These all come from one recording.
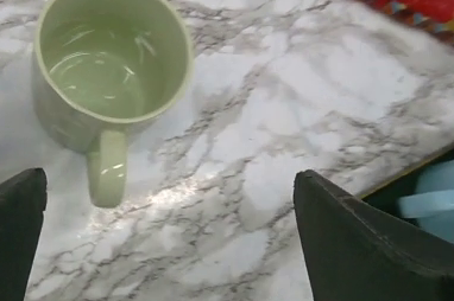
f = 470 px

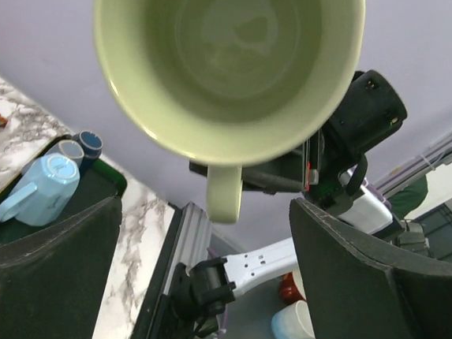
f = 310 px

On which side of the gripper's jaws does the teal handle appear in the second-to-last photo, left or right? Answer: right
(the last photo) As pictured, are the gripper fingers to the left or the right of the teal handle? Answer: right
